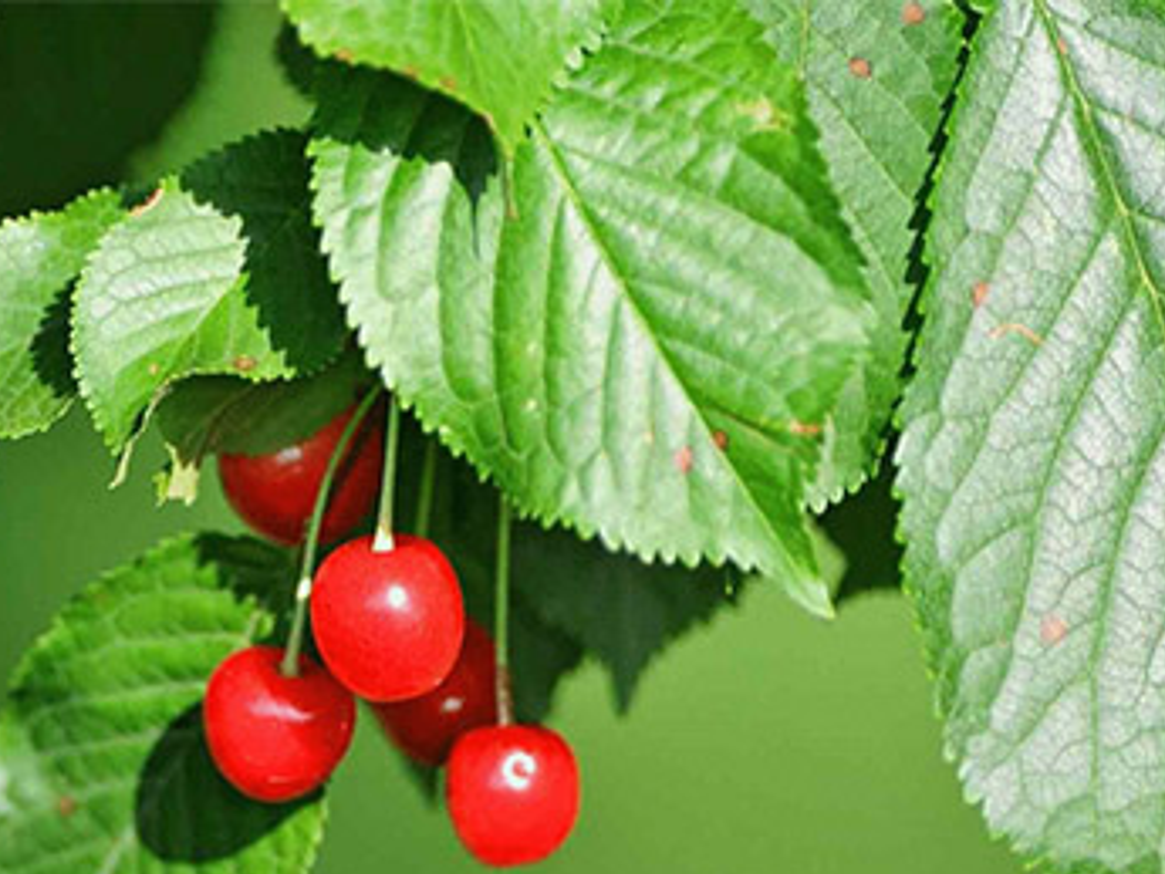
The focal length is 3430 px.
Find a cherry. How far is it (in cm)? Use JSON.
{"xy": [302, 477], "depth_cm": 44.3}
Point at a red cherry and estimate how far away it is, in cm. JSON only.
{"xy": [386, 615], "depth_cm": 41.2}
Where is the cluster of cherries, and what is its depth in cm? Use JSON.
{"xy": [379, 659], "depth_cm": 41.5}
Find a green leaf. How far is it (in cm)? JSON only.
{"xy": [119, 821], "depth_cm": 47.0}
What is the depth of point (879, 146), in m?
0.403
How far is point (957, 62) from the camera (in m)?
0.405
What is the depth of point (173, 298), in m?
0.394
